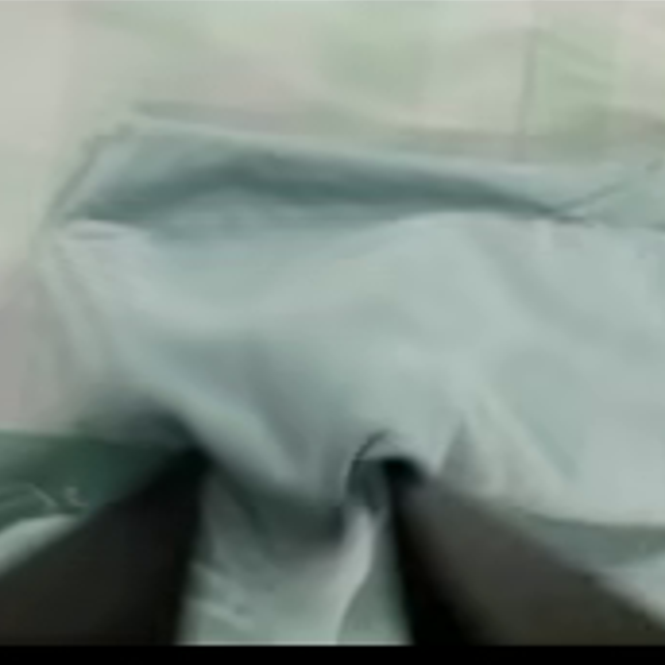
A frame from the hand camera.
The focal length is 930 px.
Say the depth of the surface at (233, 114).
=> about 29.1 centimeters
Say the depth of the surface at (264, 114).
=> about 29.5 centimeters
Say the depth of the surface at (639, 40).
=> about 36.0 centimeters
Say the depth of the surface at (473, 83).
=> about 32.8 centimeters
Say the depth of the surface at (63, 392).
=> about 27.0 centimeters
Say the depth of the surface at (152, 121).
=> about 27.9 centimeters
